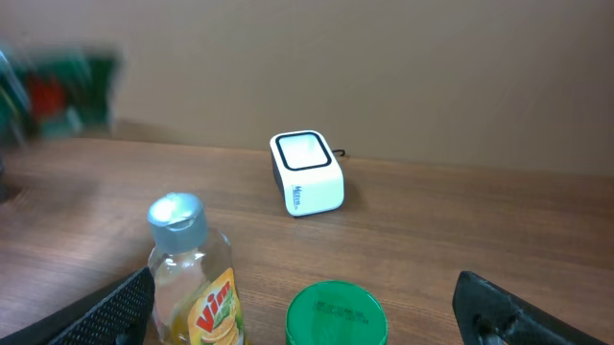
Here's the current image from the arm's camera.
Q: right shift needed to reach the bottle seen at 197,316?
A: Nope
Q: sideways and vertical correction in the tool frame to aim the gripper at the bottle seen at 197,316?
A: Left: 6.7 centimetres / down: 9.1 centimetres
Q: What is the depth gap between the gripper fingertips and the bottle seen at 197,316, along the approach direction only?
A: Roughly 6.5 centimetres
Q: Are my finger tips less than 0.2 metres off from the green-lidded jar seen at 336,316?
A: Yep
